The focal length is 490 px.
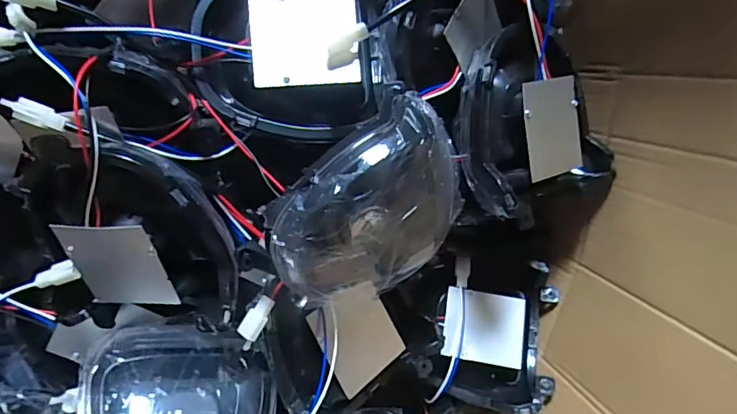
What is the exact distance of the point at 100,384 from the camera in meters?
0.320

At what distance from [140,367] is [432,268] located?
26.5 centimetres

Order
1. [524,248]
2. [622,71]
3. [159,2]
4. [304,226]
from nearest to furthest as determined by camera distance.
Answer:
[304,226] → [159,2] → [622,71] → [524,248]

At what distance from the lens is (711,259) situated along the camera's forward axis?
322mm

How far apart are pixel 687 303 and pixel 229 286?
31.3 centimetres

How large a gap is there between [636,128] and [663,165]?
4.1 cm

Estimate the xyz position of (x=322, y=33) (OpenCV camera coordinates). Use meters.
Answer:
(-0.031, -0.118, 0.332)

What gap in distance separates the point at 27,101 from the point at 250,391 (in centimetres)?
23.9

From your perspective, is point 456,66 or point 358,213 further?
point 456,66

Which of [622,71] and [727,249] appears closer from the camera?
[727,249]

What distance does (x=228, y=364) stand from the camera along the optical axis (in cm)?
35.1

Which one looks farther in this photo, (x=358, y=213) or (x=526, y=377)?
(x=526, y=377)

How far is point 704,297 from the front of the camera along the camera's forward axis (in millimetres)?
327

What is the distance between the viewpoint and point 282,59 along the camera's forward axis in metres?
0.327

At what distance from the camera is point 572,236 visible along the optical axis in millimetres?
440

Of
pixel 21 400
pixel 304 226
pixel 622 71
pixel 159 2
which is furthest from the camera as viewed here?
pixel 622 71

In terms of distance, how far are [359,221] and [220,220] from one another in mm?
100

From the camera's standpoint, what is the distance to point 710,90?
1.056ft

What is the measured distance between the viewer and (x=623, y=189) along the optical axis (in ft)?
1.278

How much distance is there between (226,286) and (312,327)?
6.9cm

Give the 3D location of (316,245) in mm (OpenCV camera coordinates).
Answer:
(-30, 22, 284)

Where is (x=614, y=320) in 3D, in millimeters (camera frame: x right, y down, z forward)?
(206, 95, 410)

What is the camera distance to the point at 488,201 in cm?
34.7
